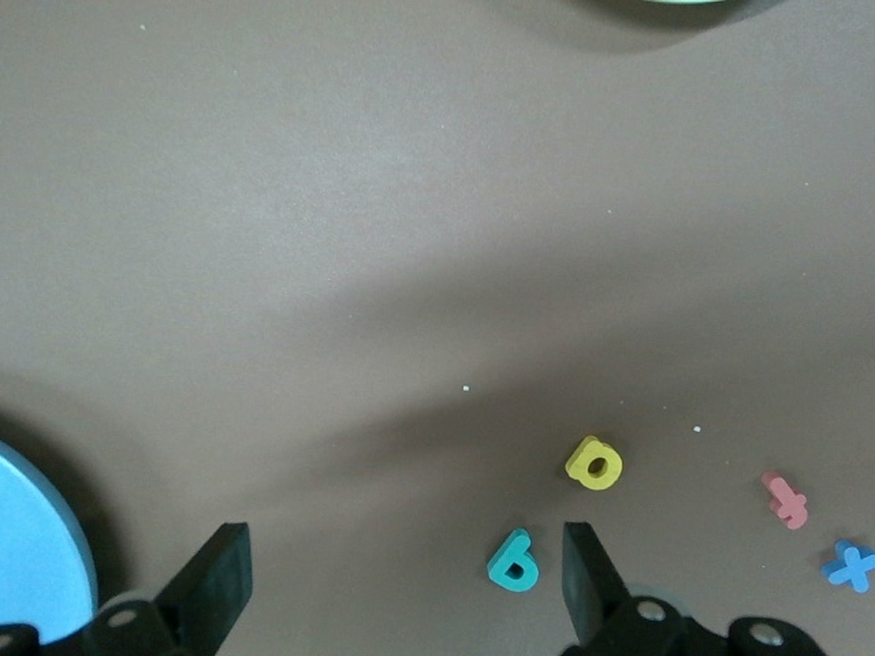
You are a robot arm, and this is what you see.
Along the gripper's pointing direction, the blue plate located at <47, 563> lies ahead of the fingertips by 9.8 centimetres.
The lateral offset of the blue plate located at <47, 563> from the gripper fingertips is 19.1 centimetres left.
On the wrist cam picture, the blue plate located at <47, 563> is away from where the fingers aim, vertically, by 6.4 centimetres down.
